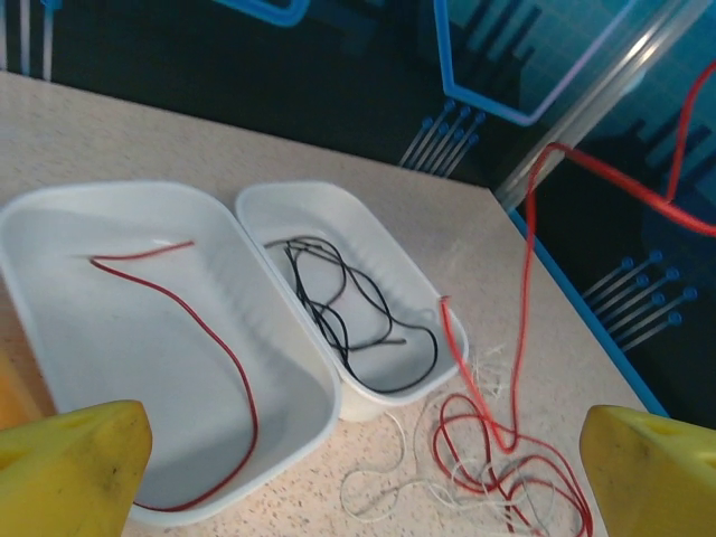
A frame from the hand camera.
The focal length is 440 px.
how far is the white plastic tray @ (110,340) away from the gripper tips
about 11.3 inches
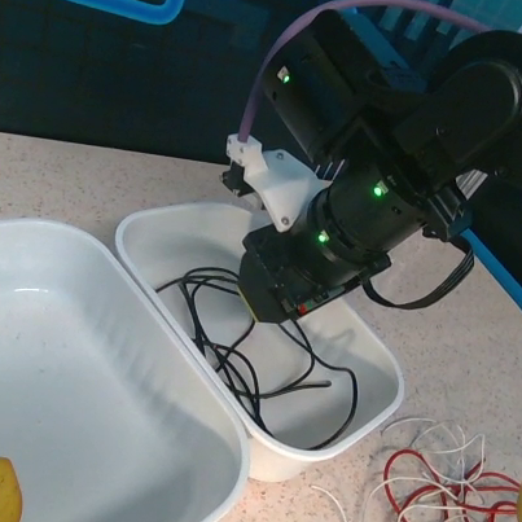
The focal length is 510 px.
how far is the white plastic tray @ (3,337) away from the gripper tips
about 12.6 inches
